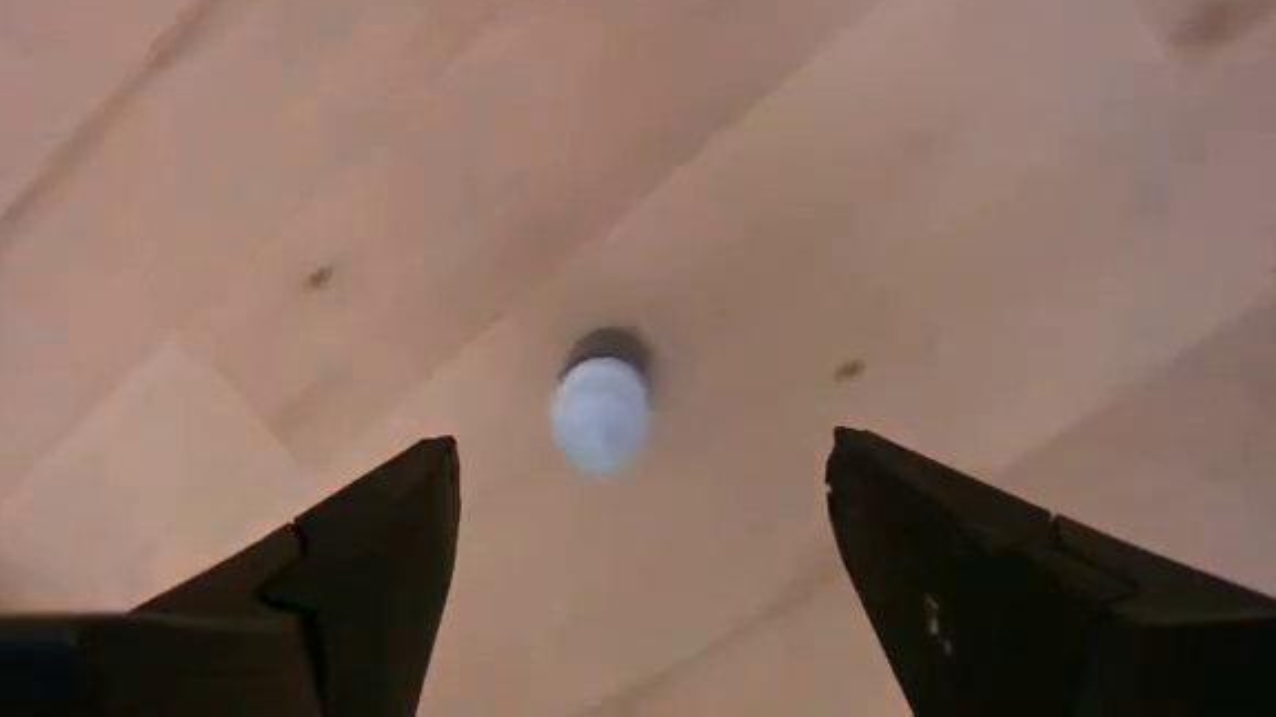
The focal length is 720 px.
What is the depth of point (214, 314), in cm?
16.4
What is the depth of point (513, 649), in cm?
17.3
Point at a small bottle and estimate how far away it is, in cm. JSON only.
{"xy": [602, 394], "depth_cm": 13.8}
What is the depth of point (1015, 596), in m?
0.066
